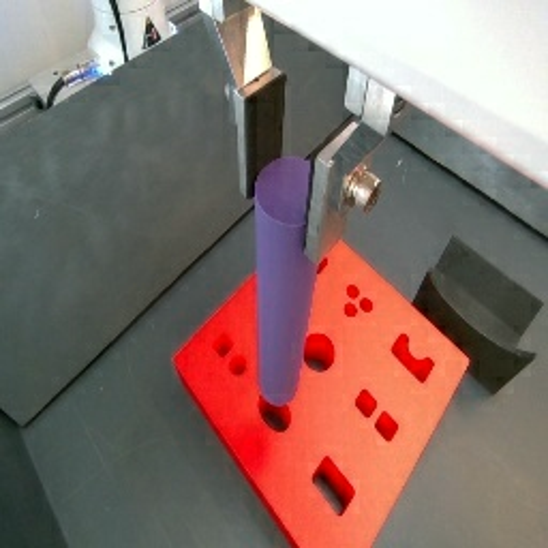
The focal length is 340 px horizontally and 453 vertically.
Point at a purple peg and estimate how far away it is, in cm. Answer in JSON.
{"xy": [285, 290], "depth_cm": 17.0}
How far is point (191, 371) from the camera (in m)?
0.353
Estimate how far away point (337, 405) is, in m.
0.336
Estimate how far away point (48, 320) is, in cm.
37.3
